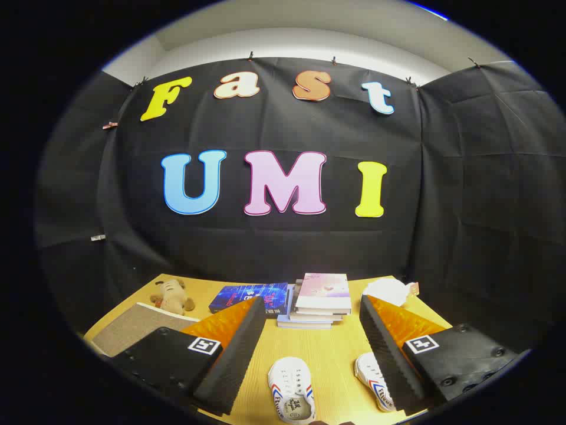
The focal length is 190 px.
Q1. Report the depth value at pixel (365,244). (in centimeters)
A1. 89.0

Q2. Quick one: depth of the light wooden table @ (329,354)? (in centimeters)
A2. 35.0

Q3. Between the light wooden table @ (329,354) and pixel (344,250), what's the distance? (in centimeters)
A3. 60.4

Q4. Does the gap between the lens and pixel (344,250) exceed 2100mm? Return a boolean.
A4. False

